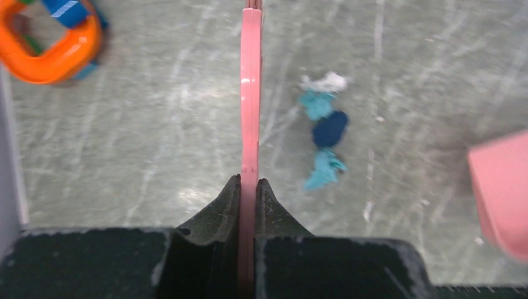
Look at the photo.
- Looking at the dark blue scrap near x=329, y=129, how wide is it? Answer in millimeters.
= 38
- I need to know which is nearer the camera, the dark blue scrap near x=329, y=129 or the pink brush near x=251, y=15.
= pink brush
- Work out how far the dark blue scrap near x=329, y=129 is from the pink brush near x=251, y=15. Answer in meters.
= 0.250
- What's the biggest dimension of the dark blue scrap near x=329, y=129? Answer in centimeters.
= 5.7
